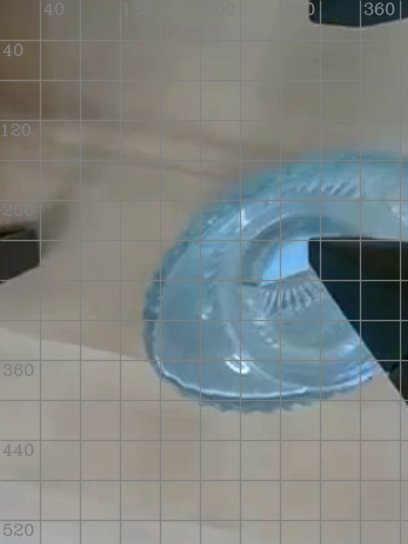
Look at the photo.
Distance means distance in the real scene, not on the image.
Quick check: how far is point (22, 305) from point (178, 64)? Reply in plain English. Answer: Around 8.5 centimeters.
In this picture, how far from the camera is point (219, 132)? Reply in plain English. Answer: About 18.7 centimeters from the camera.
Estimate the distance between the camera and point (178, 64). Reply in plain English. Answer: Close to 18.4 centimeters.
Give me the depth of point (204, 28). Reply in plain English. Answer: Approximately 18.3 centimeters.
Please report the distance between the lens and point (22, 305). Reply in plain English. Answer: The depth is 19.6 centimeters.
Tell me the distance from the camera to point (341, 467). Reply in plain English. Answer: Maybe 19.8 centimeters.
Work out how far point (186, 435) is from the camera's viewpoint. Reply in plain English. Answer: It's about 19.9 centimeters away.
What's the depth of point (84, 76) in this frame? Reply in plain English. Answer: The depth is 18.6 centimeters.
